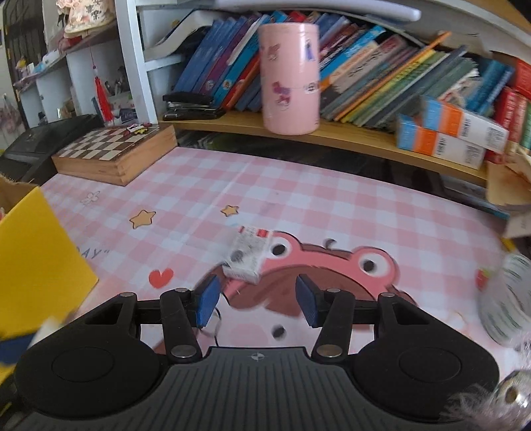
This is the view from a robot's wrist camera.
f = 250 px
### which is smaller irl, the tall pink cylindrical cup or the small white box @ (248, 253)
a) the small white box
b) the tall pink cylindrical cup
a

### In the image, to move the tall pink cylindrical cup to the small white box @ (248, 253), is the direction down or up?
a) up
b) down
b

